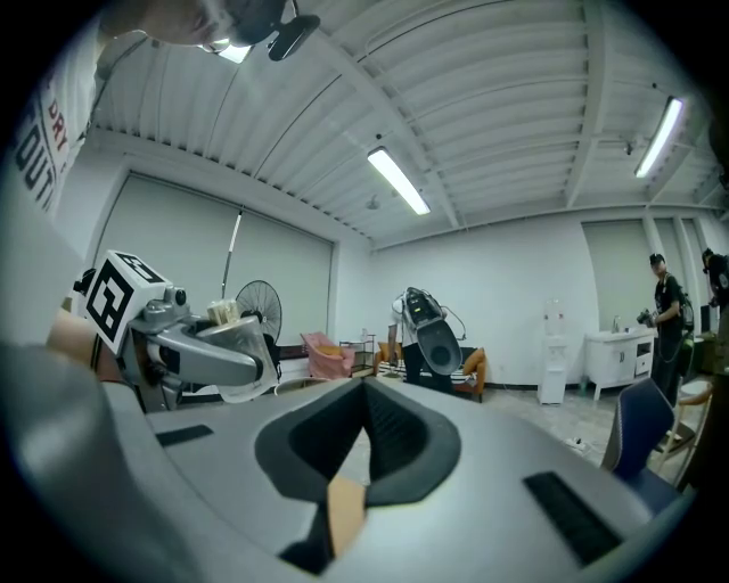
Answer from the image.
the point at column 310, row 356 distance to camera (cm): 229.5
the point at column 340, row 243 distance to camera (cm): 323.8
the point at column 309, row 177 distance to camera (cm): 203.1
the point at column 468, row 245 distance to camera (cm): 277.3
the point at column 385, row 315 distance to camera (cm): 355.9
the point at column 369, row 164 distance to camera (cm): 184.1
